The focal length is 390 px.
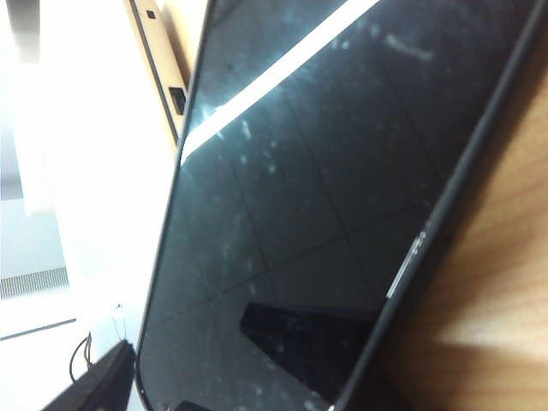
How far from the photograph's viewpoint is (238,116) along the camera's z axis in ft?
0.29

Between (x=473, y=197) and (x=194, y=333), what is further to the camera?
(x=194, y=333)

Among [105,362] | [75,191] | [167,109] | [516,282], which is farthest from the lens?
[75,191]

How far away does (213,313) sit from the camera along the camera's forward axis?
0.10 meters

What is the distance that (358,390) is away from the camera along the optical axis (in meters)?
0.08

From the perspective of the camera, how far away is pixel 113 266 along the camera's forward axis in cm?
22.1

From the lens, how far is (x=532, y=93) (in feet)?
0.20

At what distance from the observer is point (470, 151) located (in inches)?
2.49

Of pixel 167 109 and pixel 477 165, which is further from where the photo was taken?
pixel 167 109

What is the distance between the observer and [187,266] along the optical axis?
0.344 feet

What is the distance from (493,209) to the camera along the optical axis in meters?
0.07

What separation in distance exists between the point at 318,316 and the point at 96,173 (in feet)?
0.63

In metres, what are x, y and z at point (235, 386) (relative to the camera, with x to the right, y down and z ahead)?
(-0.011, 0.045, 0.096)

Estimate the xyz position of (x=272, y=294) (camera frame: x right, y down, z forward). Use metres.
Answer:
(-0.001, 0.020, 0.086)

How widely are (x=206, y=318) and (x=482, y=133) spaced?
76 millimetres

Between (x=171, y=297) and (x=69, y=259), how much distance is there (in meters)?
0.29

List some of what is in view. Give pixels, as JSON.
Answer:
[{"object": "phone", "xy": [325, 188]}]

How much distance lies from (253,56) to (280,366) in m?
0.07
